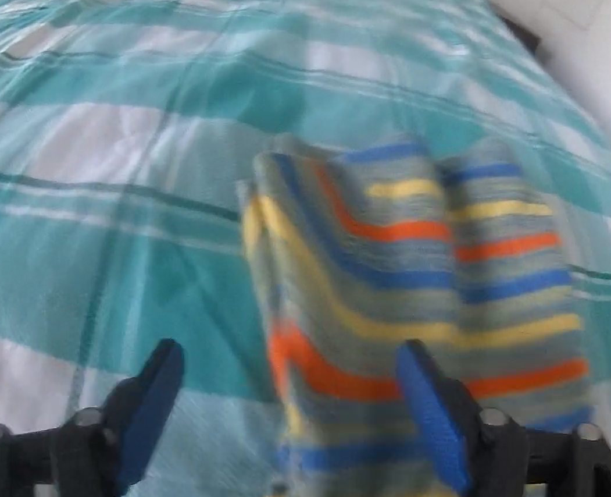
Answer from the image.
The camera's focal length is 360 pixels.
For pixel (220, 130) versus pixel (524, 408), closer to the camera is pixel (524, 408).
Looking at pixel (177, 487) and the folded striped garment at (415, 306), the camera sits closer to pixel (177, 487).
From the lens, the teal-and-white checked bed at (60, 168) is about 17.8 centimeters away.
Pixel (559, 299) appears at a camera distance of 16.1 centimeters.
Pixel (298, 200) sits 18.0 centimeters from the camera.
In this image, the depth of pixel (566, 66) is roughly 114.8 centimeters.
